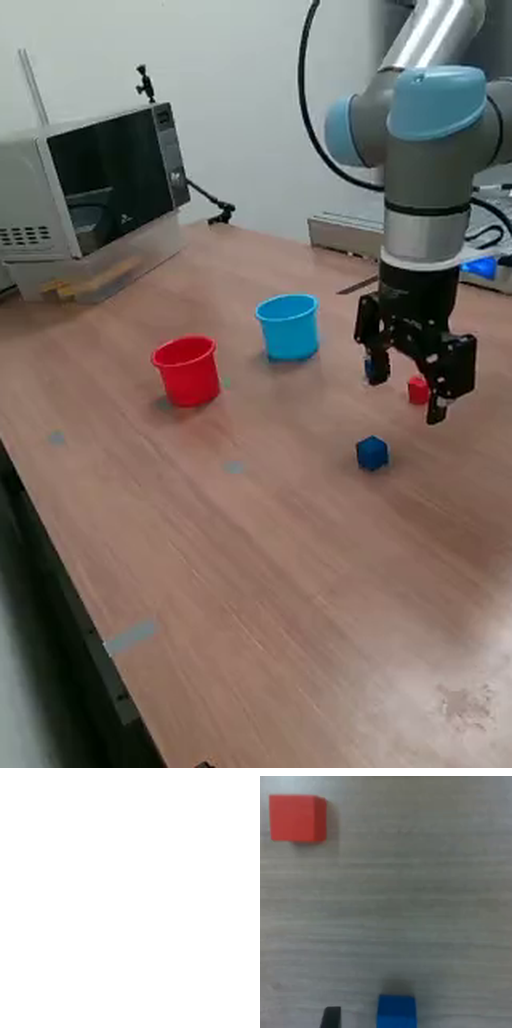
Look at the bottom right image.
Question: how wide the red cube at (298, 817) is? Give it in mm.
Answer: 34

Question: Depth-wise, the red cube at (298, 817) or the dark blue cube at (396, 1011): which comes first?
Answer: red cube

